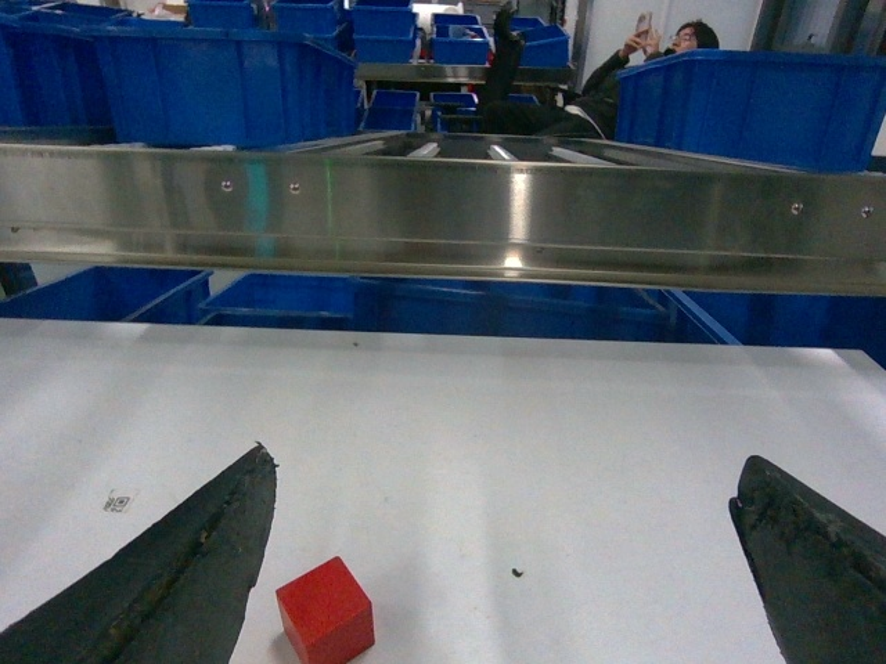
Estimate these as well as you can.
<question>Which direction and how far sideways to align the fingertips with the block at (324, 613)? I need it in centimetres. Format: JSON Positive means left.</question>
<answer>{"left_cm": 7.2}</answer>
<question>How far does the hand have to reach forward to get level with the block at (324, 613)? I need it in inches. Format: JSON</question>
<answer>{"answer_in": 3.4}</answer>
